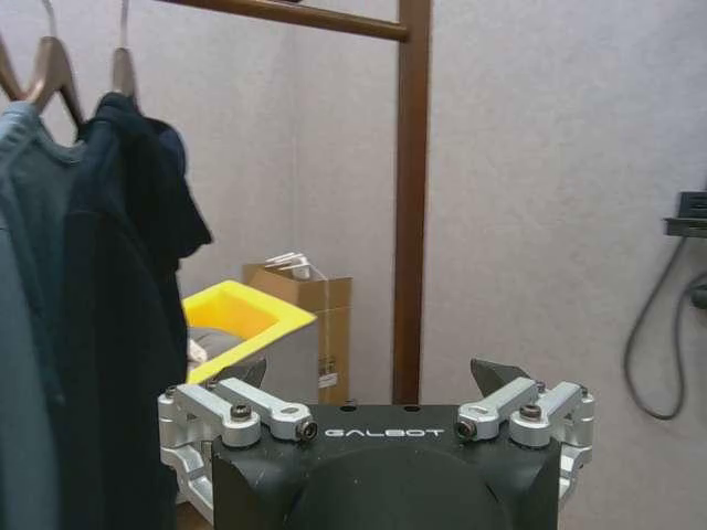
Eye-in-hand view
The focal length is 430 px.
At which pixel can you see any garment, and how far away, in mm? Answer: <122, 331>, 362 millimetres
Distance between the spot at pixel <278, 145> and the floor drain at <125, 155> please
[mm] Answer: I can't answer that: there isn't a floor drain in the photo.
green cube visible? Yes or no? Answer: no
